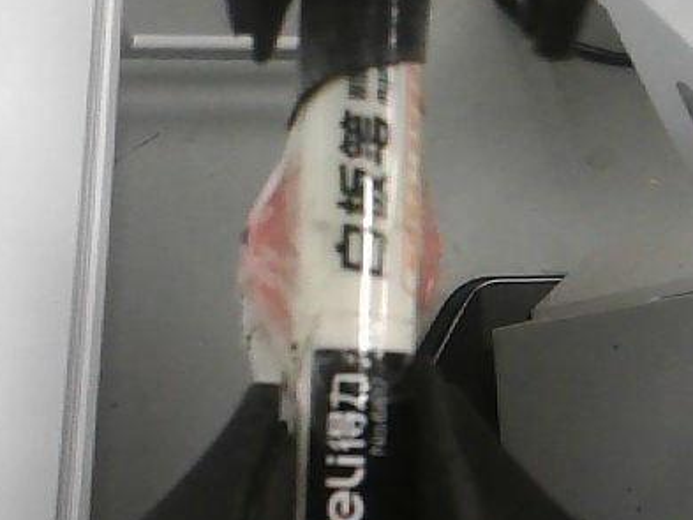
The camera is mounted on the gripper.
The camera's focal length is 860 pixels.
**Question:** How far does the spot at pixel 223,258 lie from the point of view of this shot?
**Answer:** approximately 1.138 metres

**Question:** What distance separates the spot at pixel 23,214 from the camera?
**Answer:** approximately 0.380 metres

**Question:** depth of the spot at pixel 335,126
**Answer:** approximately 0.110 metres

**Question:** In terms of distance from the camera, does the spot at pixel 22,319 exceed the spot at pixel 524,94? True or false?
**Answer:** false

